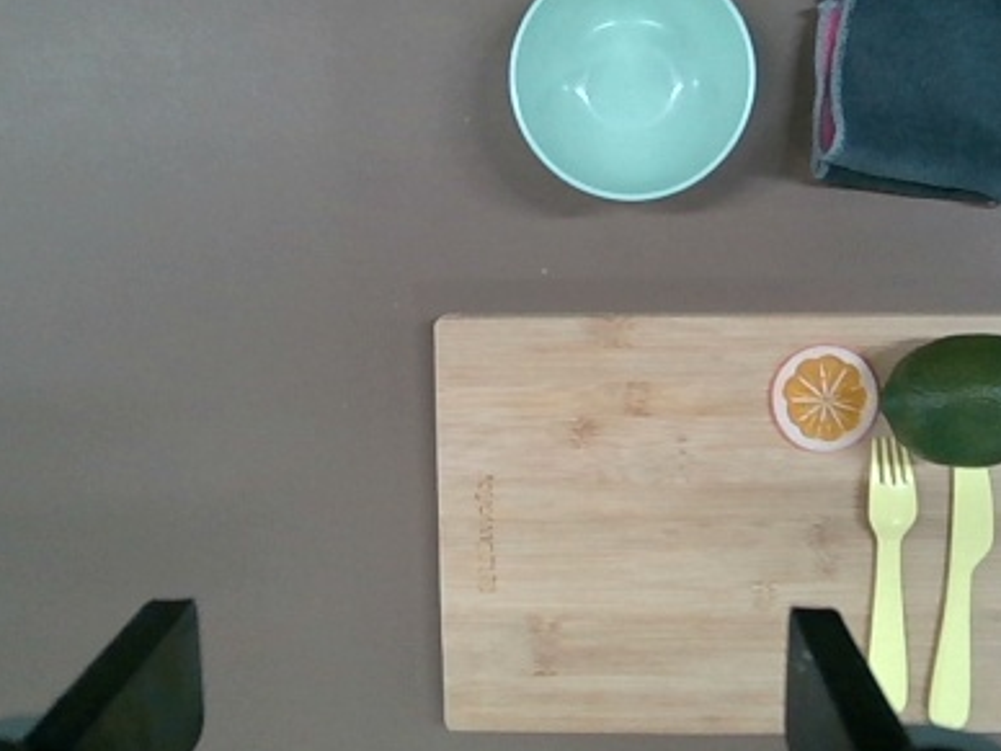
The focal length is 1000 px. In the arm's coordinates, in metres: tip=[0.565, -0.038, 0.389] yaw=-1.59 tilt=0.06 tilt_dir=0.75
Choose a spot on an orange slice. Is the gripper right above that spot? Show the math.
Orange slice: pixel (824, 398)
Where the gripper would land: (571, 326)
Gap right in the image ≈ 0.135 m
Gap up in the image ≈ -0.038 m
Image right, in the arm's axes = (cos(yaw), sin(yaw)) = (cos(-1.59), sin(-1.59)) = (-0.019, -1.000)
Image up, in the arm's axes = (-sin(yaw), cos(yaw)) = (1.000, -0.019)
Move = gap right · image right + gap up · image up = 0.135 · (-0.019, -1.000) + (-0.038) · (1.000, -0.019) = (-0.041, -0.134) m
Goal = tip + move = (0.565, -0.038) + (-0.041, -0.134) = (0.524, -0.172) m
Length of the move = √((-0.041)² + (-0.134)²) = 0.140 m
Lined up (within 0.02 m)? 0.140 ≥ 0.02, so no
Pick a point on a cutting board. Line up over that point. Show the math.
Cutting board: pixel (641, 532)
Where the gripper would land: (571, 326)
Gap right in the image ≈ 0.037 m
Gap up in the image ≈ -0.114 m
Image right, in the arm's axes = (cos(yaw), sin(yaw)) = (cos(-1.59), sin(-1.59)) = (-0.019, -1.000)
Image up, in the arm's axes = (-sin(yaw), cos(yaw)) = (1.000, -0.019)
Move = gap right · image right + gap up · image up = 0.037 · (-0.019, -1.000) + (-0.114) · (1.000, -0.019) = (-0.115, -0.035) m
Goal = tip + move = (0.565, -0.038) + (-0.115, -0.035) = (0.450, -0.073) m
Length of the move = √((-0.115)² + (-0.035)²) = 0.120 m
Already lined up (within 0.02 m)? 0.120 ≥ 0.02, so no
